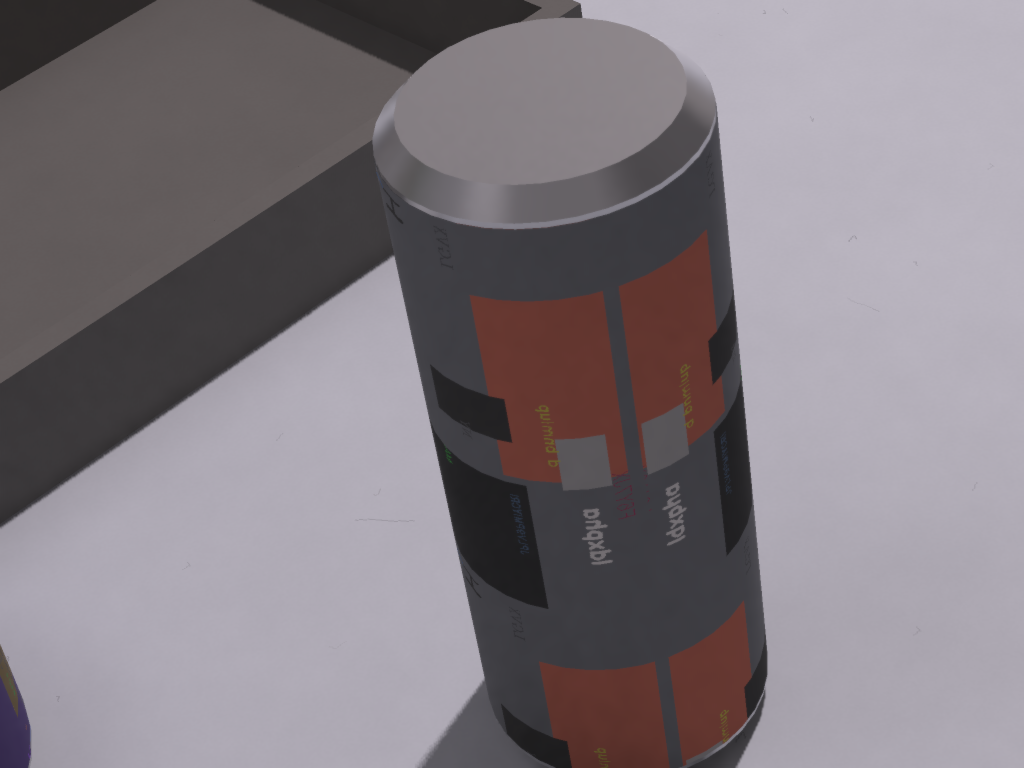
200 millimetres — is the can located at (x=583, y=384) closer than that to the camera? No
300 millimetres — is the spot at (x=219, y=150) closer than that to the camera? No
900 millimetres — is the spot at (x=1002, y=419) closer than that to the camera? Yes
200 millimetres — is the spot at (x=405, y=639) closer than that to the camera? No
